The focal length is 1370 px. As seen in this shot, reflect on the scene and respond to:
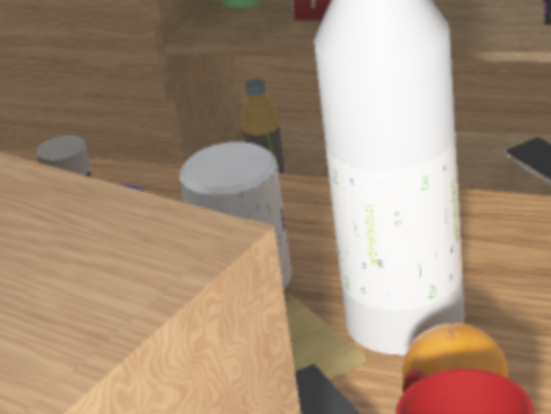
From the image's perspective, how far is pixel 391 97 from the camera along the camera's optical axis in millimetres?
880

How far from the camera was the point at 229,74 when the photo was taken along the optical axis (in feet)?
7.47

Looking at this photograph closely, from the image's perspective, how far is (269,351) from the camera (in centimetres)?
69.0

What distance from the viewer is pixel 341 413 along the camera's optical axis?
0.91 m

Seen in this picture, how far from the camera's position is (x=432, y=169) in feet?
3.01

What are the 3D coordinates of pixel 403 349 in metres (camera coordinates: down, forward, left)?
(0.102, 0.987, -0.092)

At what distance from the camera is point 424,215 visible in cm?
93.1

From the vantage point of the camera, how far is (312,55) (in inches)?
76.52

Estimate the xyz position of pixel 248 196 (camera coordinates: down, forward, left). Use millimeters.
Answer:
(-8, 1005, 20)

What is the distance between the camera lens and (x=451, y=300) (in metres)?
0.98
